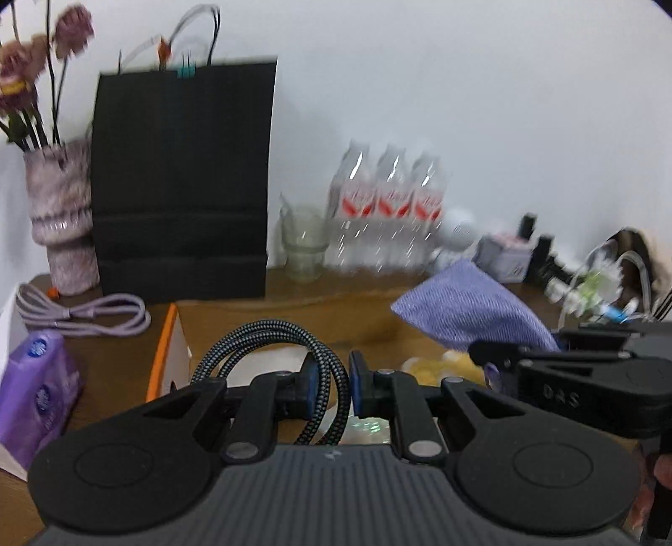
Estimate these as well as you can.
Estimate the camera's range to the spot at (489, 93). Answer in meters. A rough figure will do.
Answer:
About 0.48 meters
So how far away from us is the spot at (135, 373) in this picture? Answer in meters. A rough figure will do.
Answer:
About 0.28 meters
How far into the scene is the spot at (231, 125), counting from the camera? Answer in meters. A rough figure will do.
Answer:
About 0.34 meters
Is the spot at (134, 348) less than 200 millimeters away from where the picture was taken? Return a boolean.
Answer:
False
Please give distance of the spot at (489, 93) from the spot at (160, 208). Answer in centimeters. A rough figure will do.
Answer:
About 61 centimeters
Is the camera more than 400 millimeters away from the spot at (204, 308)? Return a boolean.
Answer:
False
